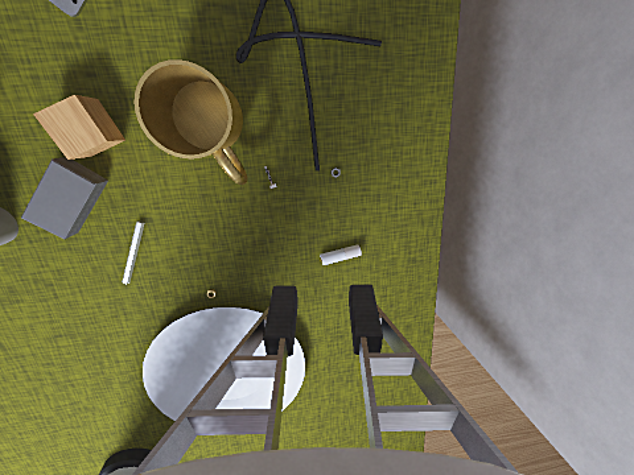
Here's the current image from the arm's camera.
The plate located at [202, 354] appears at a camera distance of 398 mm.
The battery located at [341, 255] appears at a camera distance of 364 mm.
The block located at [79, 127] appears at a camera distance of 269 mm.
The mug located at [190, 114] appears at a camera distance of 303 mm.
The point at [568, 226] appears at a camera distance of 512 mm.
